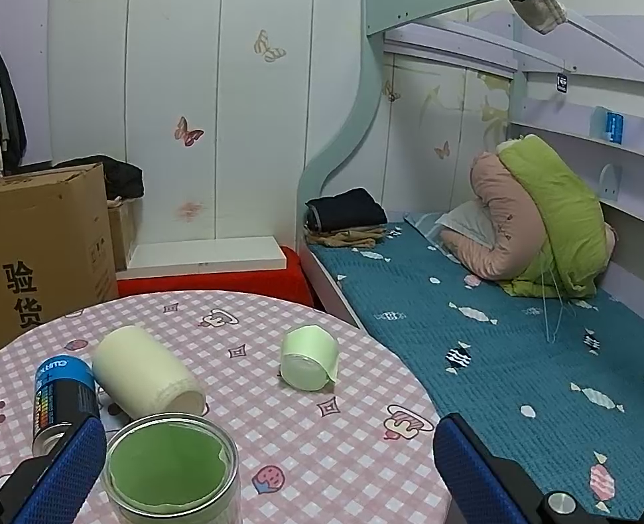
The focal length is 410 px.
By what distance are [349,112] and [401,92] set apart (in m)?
0.284

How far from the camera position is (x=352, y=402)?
41.1cm

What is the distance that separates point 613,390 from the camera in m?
0.868

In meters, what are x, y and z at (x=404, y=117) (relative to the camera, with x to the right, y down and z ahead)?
(0.407, -0.692, 1.853)

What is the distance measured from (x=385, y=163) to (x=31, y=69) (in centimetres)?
165.5

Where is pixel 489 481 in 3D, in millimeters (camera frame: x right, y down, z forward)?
(40, 49, 79)

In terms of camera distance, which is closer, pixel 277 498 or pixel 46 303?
pixel 277 498

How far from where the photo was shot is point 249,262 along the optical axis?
5.193 feet

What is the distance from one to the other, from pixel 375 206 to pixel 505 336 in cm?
79.7

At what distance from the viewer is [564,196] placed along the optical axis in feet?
4.411

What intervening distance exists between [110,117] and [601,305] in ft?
7.070

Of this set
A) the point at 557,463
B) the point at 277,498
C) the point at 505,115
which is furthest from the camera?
the point at 505,115

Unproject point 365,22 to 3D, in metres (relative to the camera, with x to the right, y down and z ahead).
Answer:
(0.228, -1.076, 1.611)

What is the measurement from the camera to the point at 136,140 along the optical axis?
5.158 ft

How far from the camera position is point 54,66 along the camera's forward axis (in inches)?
52.38

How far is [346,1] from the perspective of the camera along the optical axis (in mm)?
1583

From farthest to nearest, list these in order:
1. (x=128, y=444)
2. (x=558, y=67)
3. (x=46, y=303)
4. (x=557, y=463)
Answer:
(x=558, y=67) > (x=46, y=303) > (x=557, y=463) > (x=128, y=444)

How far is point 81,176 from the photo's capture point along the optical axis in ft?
3.288

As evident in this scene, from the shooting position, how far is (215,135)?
1666 mm

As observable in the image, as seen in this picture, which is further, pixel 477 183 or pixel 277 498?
pixel 477 183

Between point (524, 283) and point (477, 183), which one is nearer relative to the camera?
point (524, 283)

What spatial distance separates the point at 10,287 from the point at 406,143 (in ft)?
5.751

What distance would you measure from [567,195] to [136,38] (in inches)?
71.33
